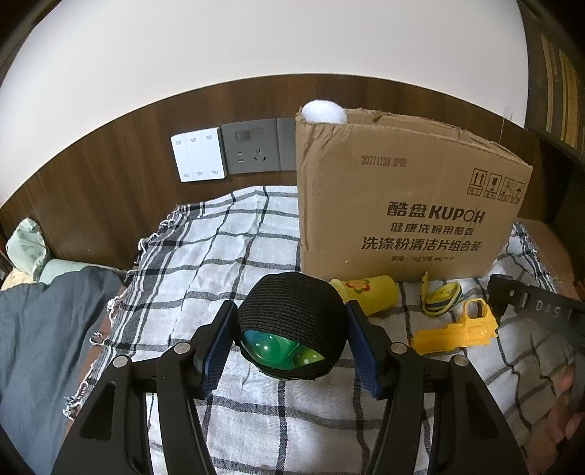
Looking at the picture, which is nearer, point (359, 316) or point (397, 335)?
point (359, 316)

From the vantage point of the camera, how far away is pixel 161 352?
17.9 centimetres

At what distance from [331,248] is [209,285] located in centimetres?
12.8

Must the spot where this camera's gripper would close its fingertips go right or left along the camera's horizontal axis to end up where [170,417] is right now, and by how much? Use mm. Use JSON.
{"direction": "left", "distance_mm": 32}

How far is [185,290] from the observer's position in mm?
230

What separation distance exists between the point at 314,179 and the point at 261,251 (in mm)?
131

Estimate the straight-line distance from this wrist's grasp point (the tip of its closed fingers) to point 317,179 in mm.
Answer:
87

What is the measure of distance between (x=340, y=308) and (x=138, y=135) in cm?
43.4

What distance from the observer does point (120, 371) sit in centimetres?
5.3

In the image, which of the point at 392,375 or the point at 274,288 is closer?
the point at 392,375

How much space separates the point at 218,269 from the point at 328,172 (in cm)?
15.8

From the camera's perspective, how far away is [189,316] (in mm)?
196

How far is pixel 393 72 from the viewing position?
253mm

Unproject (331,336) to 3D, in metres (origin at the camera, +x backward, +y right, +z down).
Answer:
(-0.093, 0.019, 0.039)

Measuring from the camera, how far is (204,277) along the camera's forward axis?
22.8 centimetres

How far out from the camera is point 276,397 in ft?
0.47

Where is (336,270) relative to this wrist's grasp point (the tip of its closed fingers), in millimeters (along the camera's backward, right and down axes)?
(-77, 44, -13)

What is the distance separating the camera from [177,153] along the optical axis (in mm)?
324

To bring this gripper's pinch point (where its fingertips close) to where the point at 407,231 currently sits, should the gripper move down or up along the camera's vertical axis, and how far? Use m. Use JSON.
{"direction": "up", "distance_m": 0.048}

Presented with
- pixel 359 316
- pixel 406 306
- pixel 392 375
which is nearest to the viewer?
pixel 392 375

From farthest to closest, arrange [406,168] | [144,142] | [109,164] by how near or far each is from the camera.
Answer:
[109,164] → [144,142] → [406,168]

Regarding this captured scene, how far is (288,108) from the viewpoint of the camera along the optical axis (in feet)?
0.93

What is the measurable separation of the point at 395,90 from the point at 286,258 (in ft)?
0.95

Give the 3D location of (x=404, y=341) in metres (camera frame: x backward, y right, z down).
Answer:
(-0.168, 0.101, 0.082)

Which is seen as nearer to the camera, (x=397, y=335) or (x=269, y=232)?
(x=397, y=335)

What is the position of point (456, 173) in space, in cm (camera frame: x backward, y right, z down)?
(-13.1, 12.7, -5.7)

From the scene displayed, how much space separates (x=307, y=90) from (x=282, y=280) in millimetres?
284
